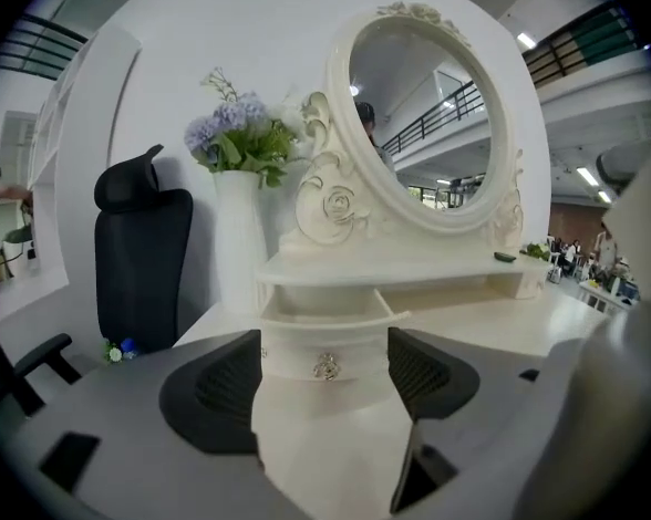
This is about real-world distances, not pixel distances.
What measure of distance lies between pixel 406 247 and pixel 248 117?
1.167 feet

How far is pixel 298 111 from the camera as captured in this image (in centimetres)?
18.9

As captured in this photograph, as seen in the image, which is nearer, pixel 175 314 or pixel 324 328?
pixel 324 328

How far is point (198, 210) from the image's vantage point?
353 mm

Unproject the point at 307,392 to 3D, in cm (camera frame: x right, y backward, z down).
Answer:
(-1.8, -14.7, 13.6)

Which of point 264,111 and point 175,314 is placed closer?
point 264,111

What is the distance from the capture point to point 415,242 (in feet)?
1.09

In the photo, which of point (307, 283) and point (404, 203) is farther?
point (404, 203)

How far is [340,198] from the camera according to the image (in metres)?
0.29

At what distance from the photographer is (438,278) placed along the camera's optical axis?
0.23 m

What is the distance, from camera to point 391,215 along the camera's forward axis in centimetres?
31.5

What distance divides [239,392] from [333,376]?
0.13 meters

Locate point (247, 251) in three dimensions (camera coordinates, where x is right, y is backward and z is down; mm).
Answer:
(-120, -243, -12)

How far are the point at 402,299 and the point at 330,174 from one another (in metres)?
0.28

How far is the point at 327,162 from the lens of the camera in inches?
11.09

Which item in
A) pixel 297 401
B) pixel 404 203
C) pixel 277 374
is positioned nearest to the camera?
pixel 297 401

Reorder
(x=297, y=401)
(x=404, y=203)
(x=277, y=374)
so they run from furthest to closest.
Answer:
(x=404, y=203) → (x=277, y=374) → (x=297, y=401)

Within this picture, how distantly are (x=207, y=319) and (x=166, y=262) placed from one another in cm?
21.8

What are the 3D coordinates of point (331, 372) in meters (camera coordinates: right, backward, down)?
(0.007, -0.161, 0.120)

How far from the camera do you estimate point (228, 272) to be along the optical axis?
24.4cm

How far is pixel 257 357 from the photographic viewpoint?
0.08 metres

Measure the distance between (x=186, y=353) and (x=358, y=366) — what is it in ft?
0.54

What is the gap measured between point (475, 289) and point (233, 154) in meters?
0.56
